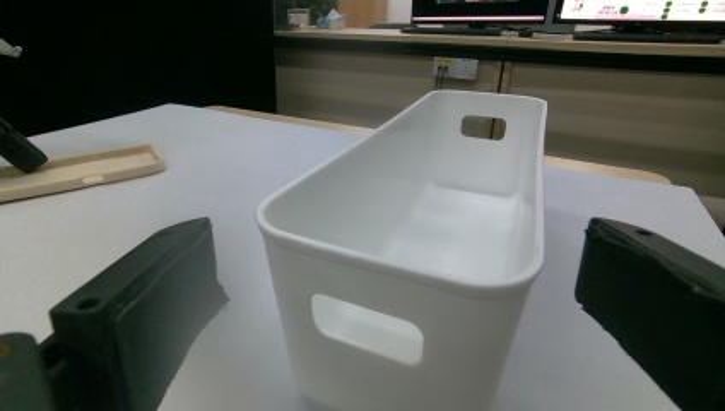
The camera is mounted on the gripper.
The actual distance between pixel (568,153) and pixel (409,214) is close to 1.37 meters.
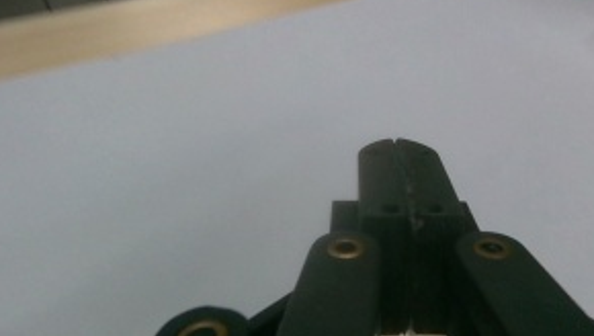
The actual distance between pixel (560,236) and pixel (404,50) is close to 0.16 meters.
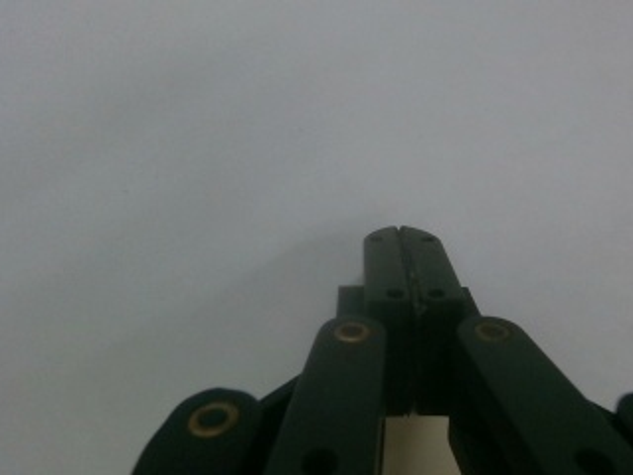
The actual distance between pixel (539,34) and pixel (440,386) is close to 0.14 meters.
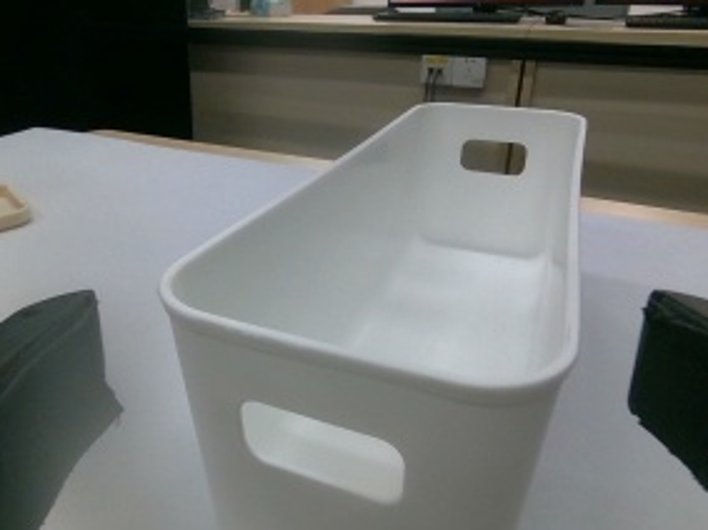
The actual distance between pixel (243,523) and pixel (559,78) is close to 1.49 meters.
